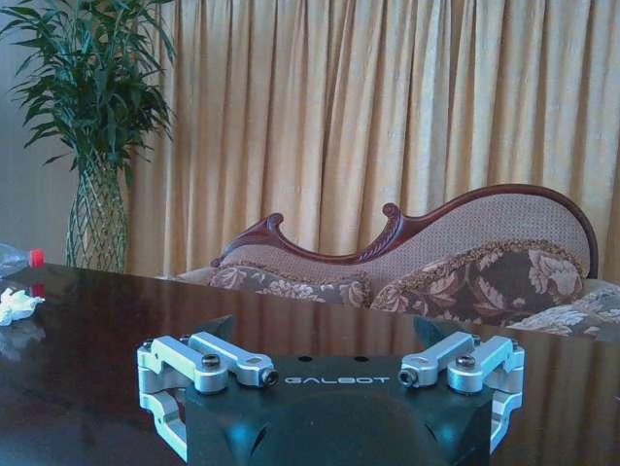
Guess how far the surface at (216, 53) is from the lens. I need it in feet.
8.2
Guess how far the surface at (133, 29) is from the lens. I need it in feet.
7.0
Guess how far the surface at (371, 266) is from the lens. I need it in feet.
5.7
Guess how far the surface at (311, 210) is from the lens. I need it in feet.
7.7
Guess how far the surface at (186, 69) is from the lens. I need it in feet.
8.5
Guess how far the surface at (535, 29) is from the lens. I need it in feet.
6.5
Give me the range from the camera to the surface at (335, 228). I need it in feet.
7.8
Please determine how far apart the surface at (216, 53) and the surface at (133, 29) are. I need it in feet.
1.8
